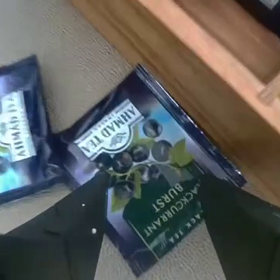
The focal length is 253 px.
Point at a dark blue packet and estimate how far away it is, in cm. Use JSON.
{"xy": [150, 183], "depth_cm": 11.0}
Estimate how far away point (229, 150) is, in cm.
11.2
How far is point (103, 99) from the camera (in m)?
0.119
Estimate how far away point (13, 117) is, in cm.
11.9
